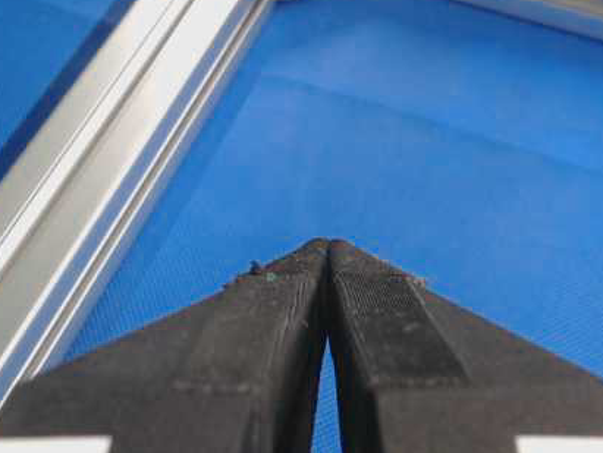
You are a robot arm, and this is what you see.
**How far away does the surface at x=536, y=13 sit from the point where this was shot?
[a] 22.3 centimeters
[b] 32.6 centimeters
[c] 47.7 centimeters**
[b] 32.6 centimeters

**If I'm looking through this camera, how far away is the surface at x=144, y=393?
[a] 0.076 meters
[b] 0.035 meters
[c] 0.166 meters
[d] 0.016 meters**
[a] 0.076 meters

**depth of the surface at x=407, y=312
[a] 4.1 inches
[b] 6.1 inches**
[a] 4.1 inches

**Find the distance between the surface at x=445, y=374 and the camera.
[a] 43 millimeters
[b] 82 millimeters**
[b] 82 millimeters

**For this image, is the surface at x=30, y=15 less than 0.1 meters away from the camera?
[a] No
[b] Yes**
[a] No

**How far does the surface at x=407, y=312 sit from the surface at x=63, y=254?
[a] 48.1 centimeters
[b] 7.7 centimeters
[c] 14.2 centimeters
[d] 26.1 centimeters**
[c] 14.2 centimeters

